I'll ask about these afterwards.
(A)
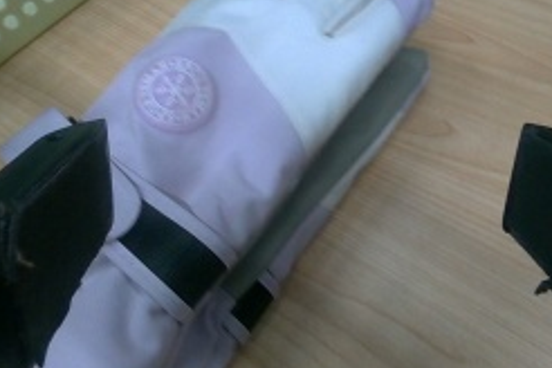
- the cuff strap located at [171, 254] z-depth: 0.14m.
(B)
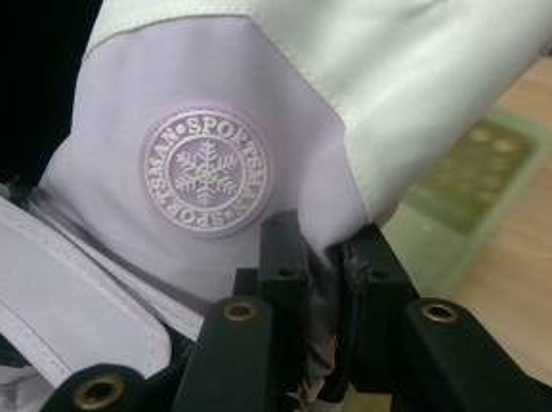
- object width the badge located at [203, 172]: 0.03m.
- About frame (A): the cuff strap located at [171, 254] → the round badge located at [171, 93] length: 0.06m.
